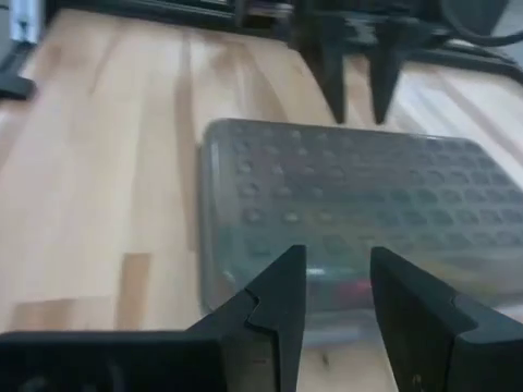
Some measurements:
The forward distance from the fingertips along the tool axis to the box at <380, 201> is 8.0 centimetres.
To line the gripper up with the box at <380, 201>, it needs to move 2.8 centimetres to the right.
